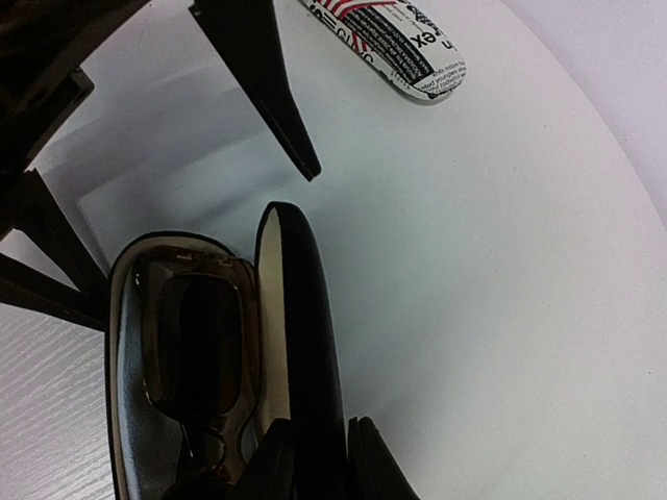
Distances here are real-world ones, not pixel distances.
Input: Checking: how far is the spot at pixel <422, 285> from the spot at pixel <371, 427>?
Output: 11.4 centimetres
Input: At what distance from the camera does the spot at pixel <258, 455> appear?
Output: 7.2 centimetres
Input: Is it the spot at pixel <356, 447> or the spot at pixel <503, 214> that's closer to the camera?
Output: the spot at pixel <356, 447>
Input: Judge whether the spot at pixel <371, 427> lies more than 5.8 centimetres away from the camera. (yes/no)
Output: yes
